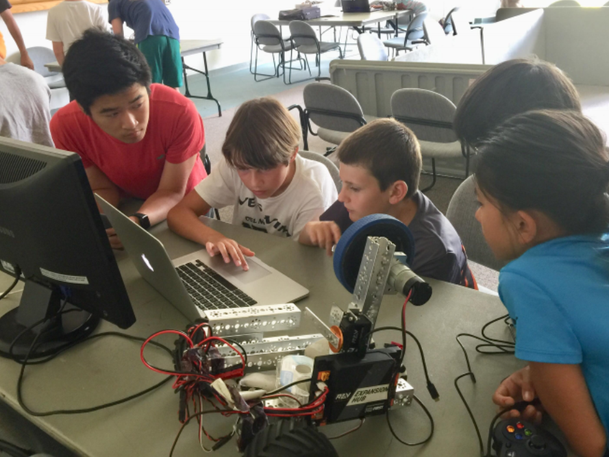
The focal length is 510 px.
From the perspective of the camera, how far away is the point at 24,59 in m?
4.09

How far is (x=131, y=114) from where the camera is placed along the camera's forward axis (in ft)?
4.75

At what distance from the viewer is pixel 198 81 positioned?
6.69 m

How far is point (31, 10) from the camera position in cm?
492

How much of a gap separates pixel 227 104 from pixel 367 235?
17.3 ft

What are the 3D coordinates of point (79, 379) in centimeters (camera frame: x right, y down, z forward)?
(-41, 27, 92)

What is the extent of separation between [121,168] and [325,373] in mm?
1230

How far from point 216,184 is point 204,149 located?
2.34 ft

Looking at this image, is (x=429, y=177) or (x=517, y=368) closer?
(x=517, y=368)

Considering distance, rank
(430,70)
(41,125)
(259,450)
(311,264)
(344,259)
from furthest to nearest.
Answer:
1. (430,70)
2. (41,125)
3. (311,264)
4. (344,259)
5. (259,450)

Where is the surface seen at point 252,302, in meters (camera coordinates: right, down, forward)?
(-0.11, 0.16, 1.09)

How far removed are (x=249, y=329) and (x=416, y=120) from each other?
2090 millimetres

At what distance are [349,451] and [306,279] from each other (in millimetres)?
486

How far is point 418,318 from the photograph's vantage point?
3.37 ft

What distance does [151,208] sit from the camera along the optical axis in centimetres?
155

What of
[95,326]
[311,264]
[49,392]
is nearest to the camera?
[49,392]

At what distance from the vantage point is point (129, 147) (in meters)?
1.65

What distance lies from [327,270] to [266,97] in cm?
63

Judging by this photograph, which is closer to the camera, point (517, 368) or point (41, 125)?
point (517, 368)

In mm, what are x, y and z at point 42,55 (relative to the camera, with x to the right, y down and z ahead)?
(-2548, -1688, 4934)

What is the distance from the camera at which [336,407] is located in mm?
729

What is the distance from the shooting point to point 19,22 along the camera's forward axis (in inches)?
195

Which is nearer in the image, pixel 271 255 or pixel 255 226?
pixel 271 255
